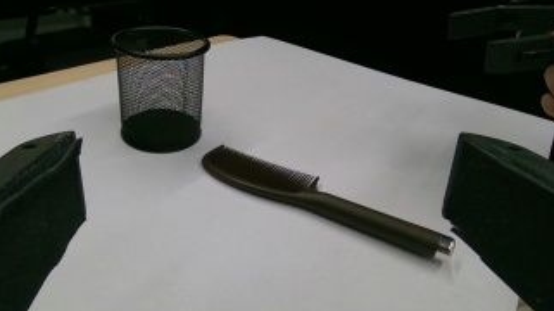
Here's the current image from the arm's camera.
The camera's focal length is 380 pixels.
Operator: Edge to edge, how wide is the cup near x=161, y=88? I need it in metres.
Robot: Something like 0.075 m.
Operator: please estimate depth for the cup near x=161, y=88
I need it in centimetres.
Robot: Close to 33.0 cm.
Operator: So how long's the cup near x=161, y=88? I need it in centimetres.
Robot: Probably 12.6 cm.
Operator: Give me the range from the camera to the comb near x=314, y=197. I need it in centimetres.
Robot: About 30.7 cm.
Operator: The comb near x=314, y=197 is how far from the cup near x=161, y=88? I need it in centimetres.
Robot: Roughly 16.1 cm.
